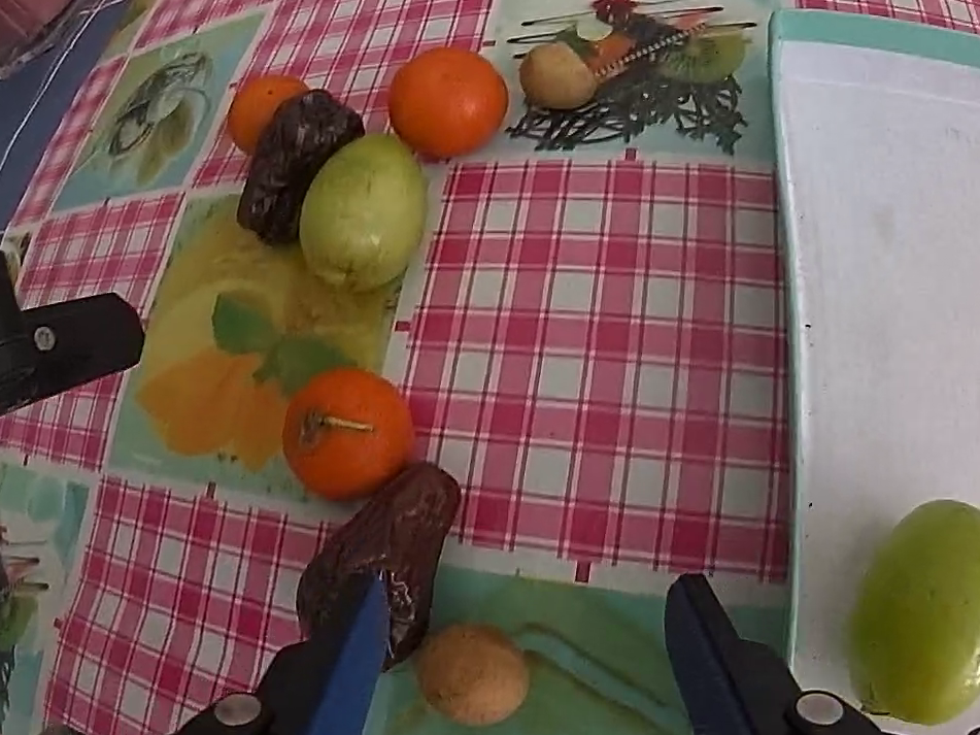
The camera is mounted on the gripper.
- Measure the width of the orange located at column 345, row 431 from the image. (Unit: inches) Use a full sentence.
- The true width of the orange located at column 345, row 431 is 1.4 inches.
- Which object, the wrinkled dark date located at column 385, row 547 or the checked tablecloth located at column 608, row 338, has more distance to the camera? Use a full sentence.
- Of the wrinkled dark date located at column 385, row 547 and the checked tablecloth located at column 608, row 338, the more distant from the viewpoint is the checked tablecloth.
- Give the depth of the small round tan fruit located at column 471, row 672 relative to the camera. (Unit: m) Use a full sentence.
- Measured from the camera, the small round tan fruit located at column 471, row 672 is 0.138 meters away.
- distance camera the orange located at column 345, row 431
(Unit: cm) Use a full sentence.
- The camera is separated from the orange located at column 345, row 431 by 15.2 centimeters.
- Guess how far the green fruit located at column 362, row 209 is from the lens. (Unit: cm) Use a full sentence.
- The estimated depth of the green fruit located at column 362, row 209 from the camera is 16.6 centimeters.
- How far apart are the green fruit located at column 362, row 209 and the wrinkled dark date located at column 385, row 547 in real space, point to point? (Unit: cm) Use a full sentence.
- The distance from the green fruit located at column 362, row 209 to the wrinkled dark date located at column 385, row 547 is 9.2 centimeters.
